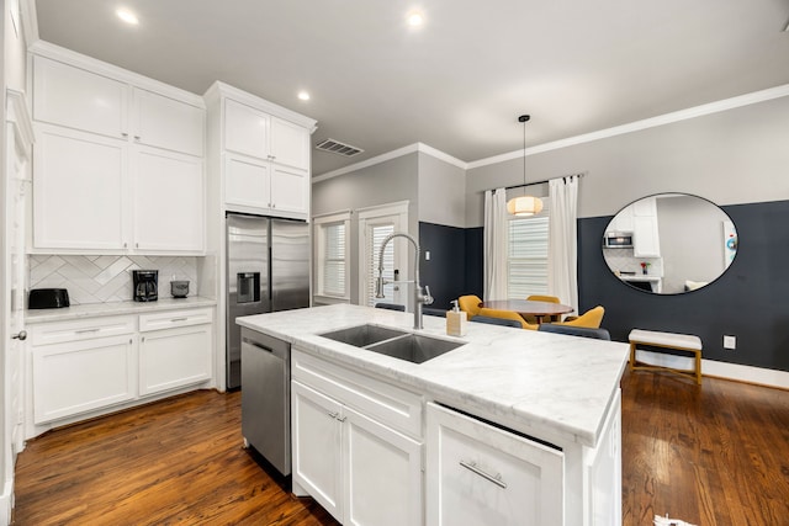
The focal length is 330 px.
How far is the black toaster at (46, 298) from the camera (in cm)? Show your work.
Opposite edges: (27, 300), (69, 299)
Real size ~ 34.2 cm
Apparent size = sqrt((69 - 27)**2 + (300 - 299)**2) = 42 px
Depth = focal length * real size / apparent size = 330 * 34.2 / 42 = 268.7 cm
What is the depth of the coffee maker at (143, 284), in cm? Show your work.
Opposite edges: (145, 269), (145, 302)
Real size ~ 31.3 cm
Apparent size = 302 - 269 = 33 px
Depth = focal length * real size / apparent size = 330 * 31.3 / 33 = 313.0 cm
